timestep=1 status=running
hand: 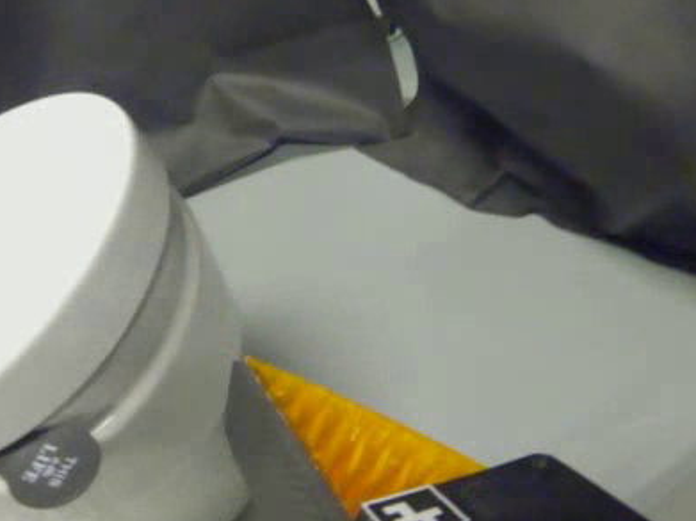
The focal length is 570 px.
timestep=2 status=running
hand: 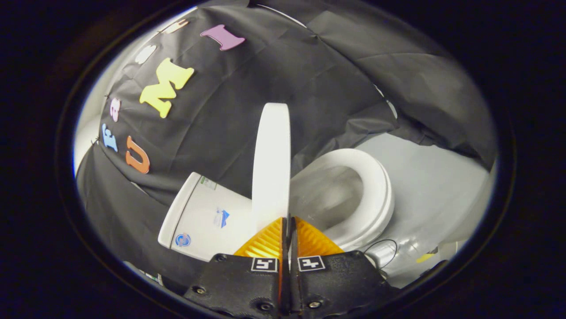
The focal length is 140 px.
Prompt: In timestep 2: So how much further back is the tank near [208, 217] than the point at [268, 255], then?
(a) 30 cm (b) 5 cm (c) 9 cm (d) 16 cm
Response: a

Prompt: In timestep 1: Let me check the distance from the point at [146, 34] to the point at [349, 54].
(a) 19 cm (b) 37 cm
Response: b

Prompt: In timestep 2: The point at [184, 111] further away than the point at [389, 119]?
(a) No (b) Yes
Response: a

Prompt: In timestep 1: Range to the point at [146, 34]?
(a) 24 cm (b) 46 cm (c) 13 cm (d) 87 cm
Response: d

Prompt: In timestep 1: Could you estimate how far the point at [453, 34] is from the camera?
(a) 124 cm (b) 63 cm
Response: b

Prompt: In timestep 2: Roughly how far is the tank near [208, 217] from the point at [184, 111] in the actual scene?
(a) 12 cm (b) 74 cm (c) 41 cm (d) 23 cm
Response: b

